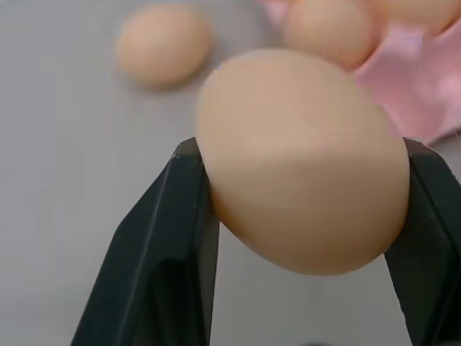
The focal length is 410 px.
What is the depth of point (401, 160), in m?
0.076
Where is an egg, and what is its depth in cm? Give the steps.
Pixel: (307, 166)
Edge pixels: (211, 184), (396, 136)
Apparent size = √((396 - 211)² + (184 - 136)²) = 191 px
Actual size ≈ 3.6 cm
Distance = focal length × actual size / apparent size = 410 × 3.6 / 191 = 7.7 cm
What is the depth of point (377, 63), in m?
0.181
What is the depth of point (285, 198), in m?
0.071
